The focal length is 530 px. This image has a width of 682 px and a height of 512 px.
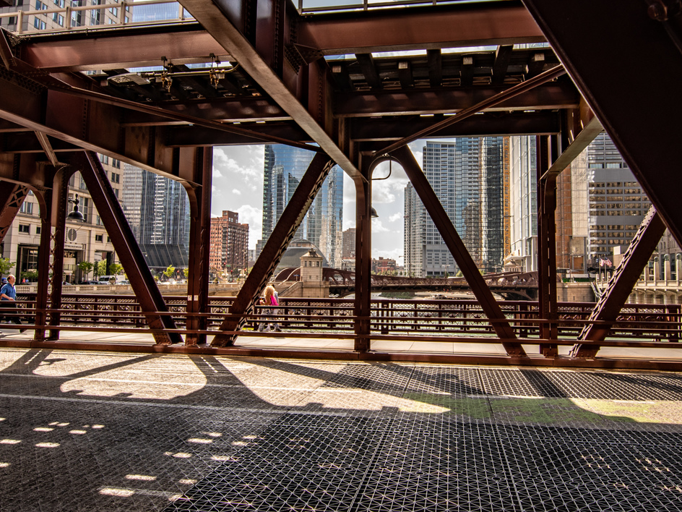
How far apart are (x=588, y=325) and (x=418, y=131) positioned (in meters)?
5.01

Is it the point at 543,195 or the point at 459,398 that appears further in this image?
the point at 543,195

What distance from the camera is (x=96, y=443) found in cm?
567

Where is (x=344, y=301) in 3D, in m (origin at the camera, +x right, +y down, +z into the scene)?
(0.11, 1.14, 13.60)

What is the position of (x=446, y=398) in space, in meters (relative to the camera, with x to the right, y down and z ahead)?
(1.53, 2.03, 7.57)

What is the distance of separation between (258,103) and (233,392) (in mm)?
5315

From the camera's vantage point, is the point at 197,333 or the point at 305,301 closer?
the point at 197,333

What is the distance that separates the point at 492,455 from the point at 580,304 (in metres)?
11.5

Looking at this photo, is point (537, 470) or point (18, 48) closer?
point (537, 470)

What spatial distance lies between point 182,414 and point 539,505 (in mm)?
4431

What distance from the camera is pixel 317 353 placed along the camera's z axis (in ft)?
36.4

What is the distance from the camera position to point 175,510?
4094mm

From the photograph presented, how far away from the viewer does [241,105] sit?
10.1m

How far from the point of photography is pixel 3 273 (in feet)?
218

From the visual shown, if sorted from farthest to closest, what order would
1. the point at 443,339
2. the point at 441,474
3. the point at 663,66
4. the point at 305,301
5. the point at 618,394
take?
1. the point at 305,301
2. the point at 443,339
3. the point at 618,394
4. the point at 441,474
5. the point at 663,66

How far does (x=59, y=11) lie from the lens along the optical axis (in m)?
8.11

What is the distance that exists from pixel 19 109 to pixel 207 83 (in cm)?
301

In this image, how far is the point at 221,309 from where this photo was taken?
60.9ft

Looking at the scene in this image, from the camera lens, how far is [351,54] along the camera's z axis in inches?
311

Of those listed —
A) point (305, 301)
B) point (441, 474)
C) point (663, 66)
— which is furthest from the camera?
point (305, 301)

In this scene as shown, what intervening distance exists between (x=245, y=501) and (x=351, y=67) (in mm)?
7081

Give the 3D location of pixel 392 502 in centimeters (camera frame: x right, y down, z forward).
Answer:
(41, 191, 417)

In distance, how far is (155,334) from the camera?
12.6 metres
